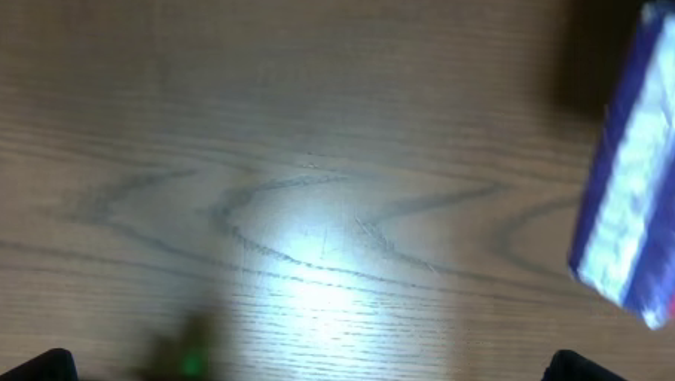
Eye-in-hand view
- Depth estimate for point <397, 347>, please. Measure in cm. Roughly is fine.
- 39 cm
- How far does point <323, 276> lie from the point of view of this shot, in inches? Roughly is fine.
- 14 in
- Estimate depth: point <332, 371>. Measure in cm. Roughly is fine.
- 39 cm
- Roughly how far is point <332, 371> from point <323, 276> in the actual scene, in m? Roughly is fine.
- 0.09 m
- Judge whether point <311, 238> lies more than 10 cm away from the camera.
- yep
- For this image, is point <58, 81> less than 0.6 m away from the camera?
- yep
